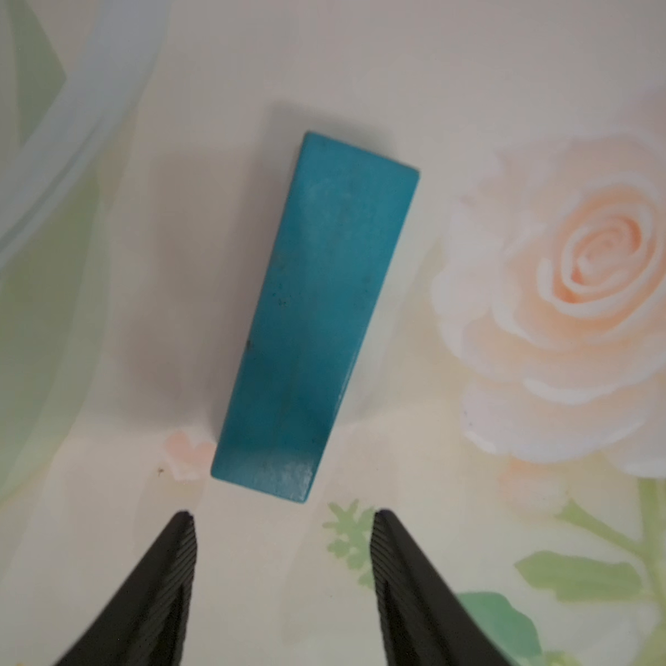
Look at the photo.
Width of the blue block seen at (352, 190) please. Looks like 3.0 centimeters.
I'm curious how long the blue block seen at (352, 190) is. Roughly 9.2 centimeters.
